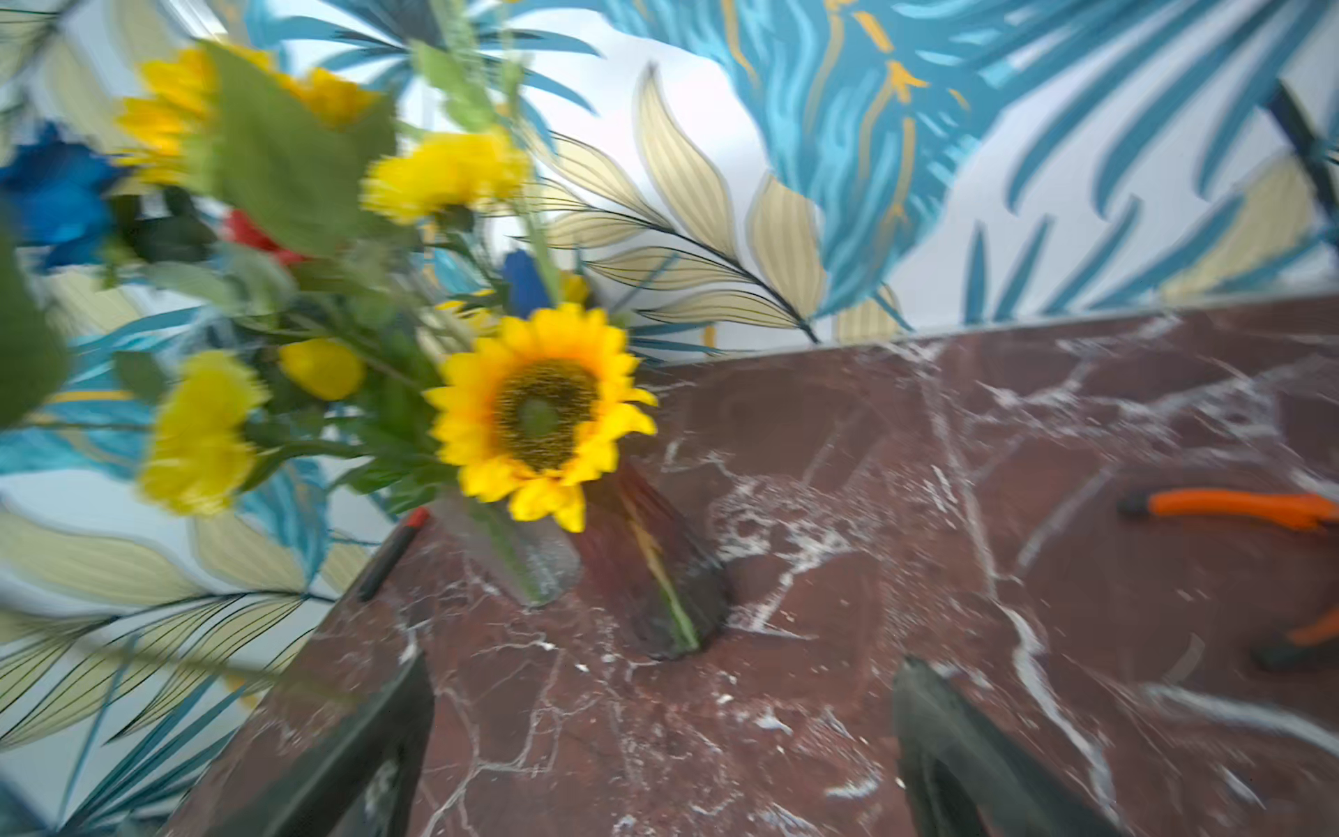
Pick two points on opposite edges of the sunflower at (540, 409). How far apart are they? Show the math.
True size ≈ 9.6 cm
Endpoints: (476, 497), (606, 321)
Apparent size = √((606 - 476)² + (497 - 321)²) = 219 px
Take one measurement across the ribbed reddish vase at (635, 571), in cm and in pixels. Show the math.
True size ≈ 8.7 cm
Endpoints: (599, 596), (694, 533)
Apparent size = √((694 - 599)² + (596 - 533)²) = 114 px
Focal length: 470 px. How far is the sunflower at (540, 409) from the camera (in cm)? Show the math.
Depth = focal length · true size / apparent size = 470 · 9.6 / 219 = 20.6 cm
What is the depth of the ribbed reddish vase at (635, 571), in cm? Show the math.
Depth = focal length · true size / apparent size = 470 · 8.7 / 114 = 35.9 cm
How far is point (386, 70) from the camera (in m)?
0.615
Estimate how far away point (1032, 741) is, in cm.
27.6
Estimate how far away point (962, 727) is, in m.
0.074
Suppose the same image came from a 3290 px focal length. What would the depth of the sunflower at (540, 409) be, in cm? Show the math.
Depth = focal length · true size / apparent size = 3290 · 9.6 / 219 = 144.2 cm
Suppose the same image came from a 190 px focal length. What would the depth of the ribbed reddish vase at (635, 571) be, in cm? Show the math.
Depth = focal length · true size / apparent size = 190 · 8.7 / 114 = 14.5 cm
